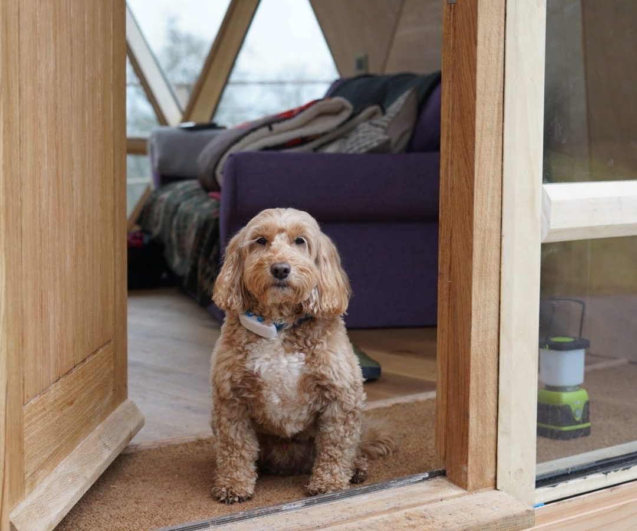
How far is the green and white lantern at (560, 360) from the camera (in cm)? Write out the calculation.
Endpoints: (564, 297), (563, 439)
True size: about 29.4 cm
Size in pixels = sqrt((564 - 563)^2 + (439 - 297)^2) = 142 px
Focal length: about 790 px
Distance from the camera = focal length * true size / size in pixels = 790 * 29.4 / 142 = 163.6 cm
